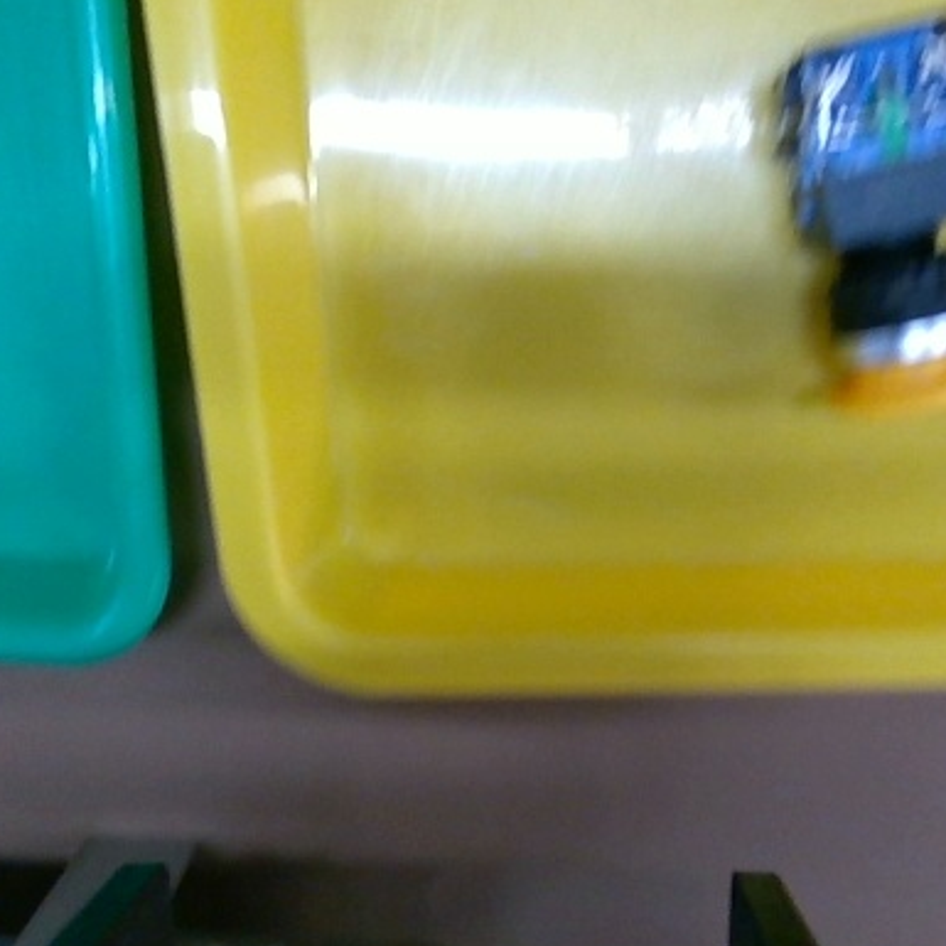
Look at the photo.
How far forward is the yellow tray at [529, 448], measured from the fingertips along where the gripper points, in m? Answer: Approx. 0.090 metres.
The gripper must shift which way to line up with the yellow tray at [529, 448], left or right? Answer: Right.
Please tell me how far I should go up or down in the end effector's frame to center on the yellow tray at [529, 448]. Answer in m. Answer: 0.076 metres up.
